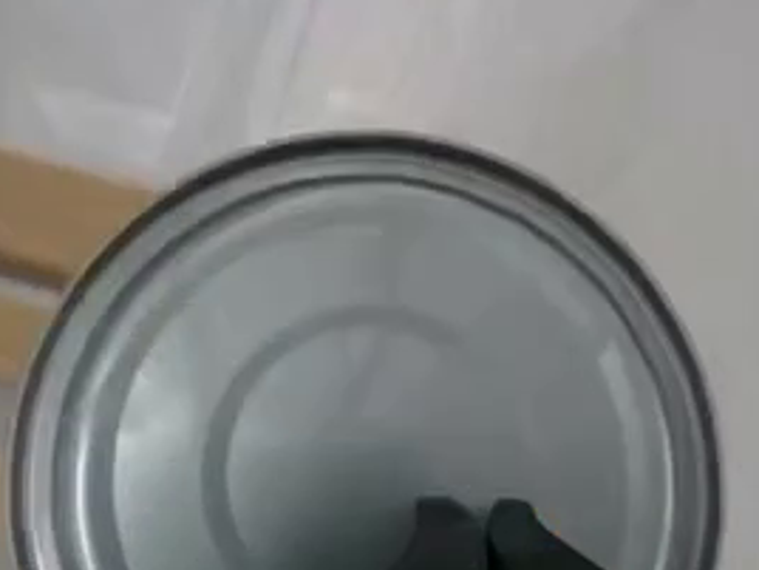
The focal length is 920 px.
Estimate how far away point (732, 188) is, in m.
0.383
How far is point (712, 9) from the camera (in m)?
0.396
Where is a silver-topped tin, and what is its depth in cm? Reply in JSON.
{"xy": [363, 336], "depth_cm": 12.3}
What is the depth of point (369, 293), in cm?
12.3
